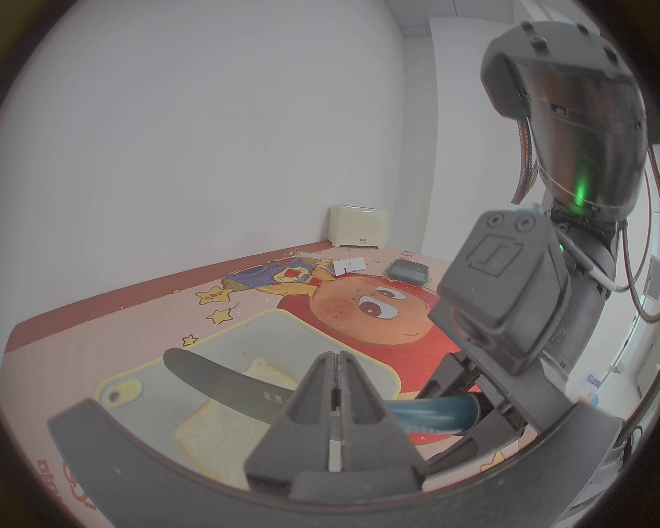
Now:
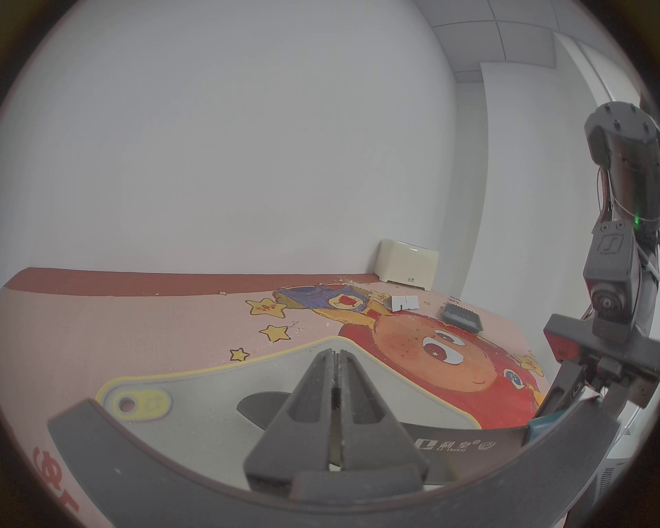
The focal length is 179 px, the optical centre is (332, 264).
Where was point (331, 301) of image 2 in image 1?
[276, 277]
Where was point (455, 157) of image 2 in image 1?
[405, 112]
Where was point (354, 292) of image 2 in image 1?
[301, 263]
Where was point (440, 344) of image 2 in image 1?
[376, 301]
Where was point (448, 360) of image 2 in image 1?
[381, 315]
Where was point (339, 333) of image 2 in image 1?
[277, 306]
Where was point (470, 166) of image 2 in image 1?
[420, 120]
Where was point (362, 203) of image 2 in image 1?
[302, 174]
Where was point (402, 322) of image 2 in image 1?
[343, 285]
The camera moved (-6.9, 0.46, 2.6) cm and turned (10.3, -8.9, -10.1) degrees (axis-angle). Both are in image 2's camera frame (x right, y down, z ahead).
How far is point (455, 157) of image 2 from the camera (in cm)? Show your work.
Match in image 1: (405, 112)
Lens distortion: too large to triangulate
Depth ~ 124.9 cm
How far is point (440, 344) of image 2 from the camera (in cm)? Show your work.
Match in image 1: (376, 301)
Lens distortion: too large to triangulate
Depth ~ 25.5 cm
